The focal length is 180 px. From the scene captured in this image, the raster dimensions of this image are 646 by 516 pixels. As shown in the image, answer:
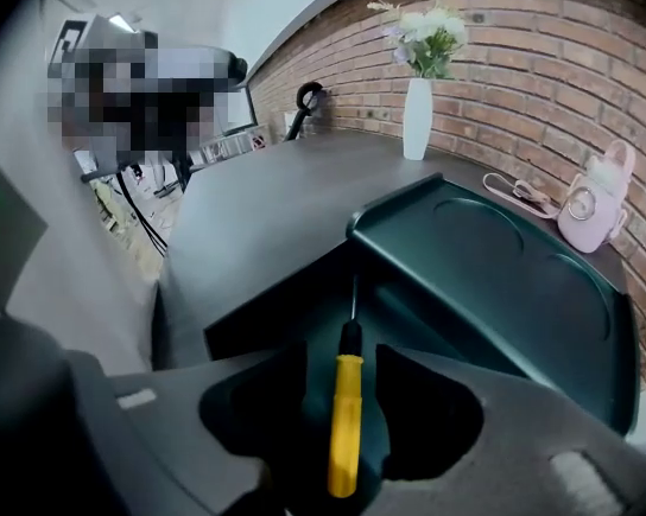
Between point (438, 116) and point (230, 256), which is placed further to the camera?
point (438, 116)

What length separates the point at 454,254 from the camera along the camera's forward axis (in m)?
0.10

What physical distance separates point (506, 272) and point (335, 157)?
497mm

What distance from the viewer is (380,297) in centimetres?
16.0

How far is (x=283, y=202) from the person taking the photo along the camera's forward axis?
31.4 centimetres

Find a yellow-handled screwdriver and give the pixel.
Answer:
(343,419)

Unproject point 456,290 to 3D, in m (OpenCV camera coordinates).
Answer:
(0.073, 0.018, 0.083)

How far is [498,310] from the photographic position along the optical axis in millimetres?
69

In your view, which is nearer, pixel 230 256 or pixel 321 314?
pixel 321 314

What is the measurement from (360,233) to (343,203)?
0.17 meters

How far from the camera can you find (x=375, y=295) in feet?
0.53

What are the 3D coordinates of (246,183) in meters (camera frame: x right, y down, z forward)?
(-0.190, -0.183, 0.414)

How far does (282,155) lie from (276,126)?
1.64m

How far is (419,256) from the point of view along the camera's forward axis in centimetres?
10.3

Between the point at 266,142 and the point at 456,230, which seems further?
the point at 266,142

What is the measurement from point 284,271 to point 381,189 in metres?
0.23

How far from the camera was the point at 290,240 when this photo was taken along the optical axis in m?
0.24

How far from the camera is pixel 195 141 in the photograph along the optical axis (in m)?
1.69
